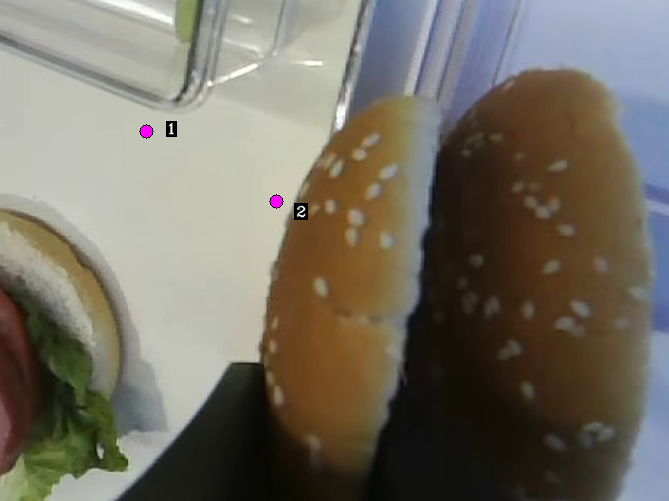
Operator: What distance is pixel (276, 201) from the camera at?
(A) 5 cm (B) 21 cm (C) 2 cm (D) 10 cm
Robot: (B)
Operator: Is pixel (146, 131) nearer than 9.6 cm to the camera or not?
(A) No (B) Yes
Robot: (A)
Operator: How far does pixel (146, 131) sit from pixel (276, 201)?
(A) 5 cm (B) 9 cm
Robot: (A)
